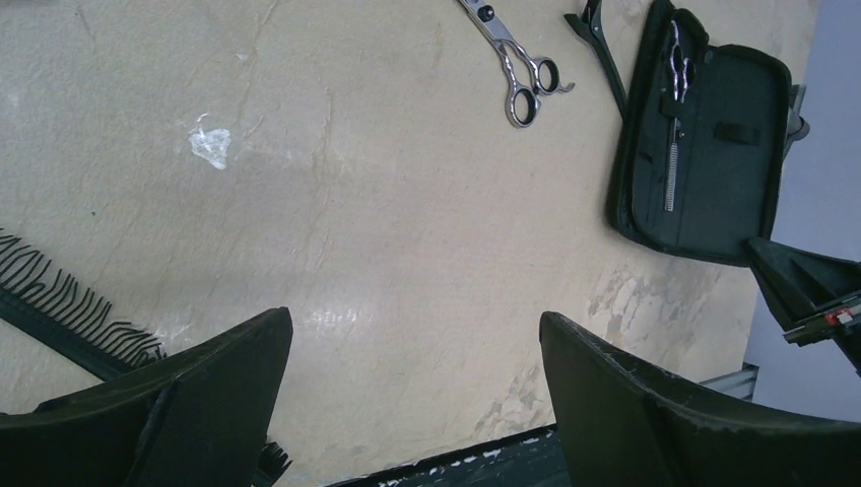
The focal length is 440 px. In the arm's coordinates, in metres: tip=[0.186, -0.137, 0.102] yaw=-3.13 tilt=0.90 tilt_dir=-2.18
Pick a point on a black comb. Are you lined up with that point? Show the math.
Black comb: at (60, 308)
Going straight down, the gripper lands at: (309, 271)
Error right in the picture: about -0.098 m
Error up in the picture: about -0.004 m
Picture right, in the arm's axes = (cos(yaw), sin(yaw)) = (cos(-3.13), sin(-3.13)) = (-1.000, -0.012)
Picture up, in the arm's axes = (-sin(yaw), cos(yaw)) = (0.012, -1.000)
Move = error right * picture right + error up * picture up = -0.098 * (-1.000, -0.012) + (-0.004) * (0.012, -1.000) = (0.098, 0.005) m
Goal = tip + move = (0.186, -0.137) + (0.098, 0.005) = (0.284, -0.132) m
Distance to move = sqrt(0.098^2 + 0.005^2) = 0.098 m
Lined up (within 0.02 m)? 0.098 >= 0.02, so no
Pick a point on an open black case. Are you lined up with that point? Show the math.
Open black case: at (711, 152)
Going straight down, the gripper lands at: (309, 271)
Error right in the picture: about 0.405 m
Error up in the picture: about 0.078 m
Picture right, in the arm's axes = (cos(yaw), sin(yaw)) = (cos(-3.13), sin(-3.13)) = (-1.000, -0.012)
Picture up, in the arm's axes = (-sin(yaw), cos(yaw)) = (0.012, -1.000)
Move = error right * picture right + error up * picture up = 0.405 * (-1.000, -0.012) + 0.078 * (0.012, -1.000) = (-0.404, -0.083) m
Goal = tip + move = (0.186, -0.137) + (-0.404, -0.083) = (-0.218, -0.220) m
Distance to move = sqrt((-0.404)^2 + (-0.083)^2) = 0.412 m
Lined up (within 0.02 m)? 0.412 >= 0.02, so no
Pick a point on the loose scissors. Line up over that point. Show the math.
Loose scissors: at (512, 76)
Going straight down, the gripper lands at: (309, 271)
Error right in the picture: about 0.137 m
Error up in the picture: about 0.114 m
Picture right, in the arm's axes = (cos(yaw), sin(yaw)) = (cos(-3.13), sin(-3.13)) = (-1.000, -0.012)
Picture up, in the arm's axes = (-sin(yaw), cos(yaw)) = (0.012, -1.000)
Move = error right * picture right + error up * picture up = 0.137 * (-1.000, -0.012) + 0.114 * (0.012, -1.000) = (-0.136, -0.116) m
Goal = tip + move = (0.186, -0.137) + (-0.136, -0.116) = (0.050, -0.253) m
Distance to move = sqrt((-0.136)^2 + (-0.116)^2) = 0.179 m
Lined up already (within 0.02 m)? 0.179 >= 0.02, so no
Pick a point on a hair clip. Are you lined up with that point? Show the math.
Hair clip: at (600, 50)
Going straight down, the gripper lands at: (309, 271)
Error right in the picture: about 0.231 m
Error up in the picture: about 0.147 m
Picture right, in the arm's axes = (cos(yaw), sin(yaw)) = (cos(-3.13), sin(-3.13)) = (-1.000, -0.012)
Picture up, in the arm's axes = (-sin(yaw), cos(yaw)) = (0.012, -1.000)
Move = error right * picture right + error up * picture up = 0.231 * (-1.000, -0.012) + 0.147 * (0.012, -1.000) = (-0.229, -0.150) m
Goal = tip + move = (0.186, -0.137) + (-0.229, -0.150) = (-0.043, -0.287) m
Distance to move = sqrt((-0.229)^2 + (-0.150)^2) = 0.274 m
Lined up (within 0.02 m)? 0.274 >= 0.02, so no
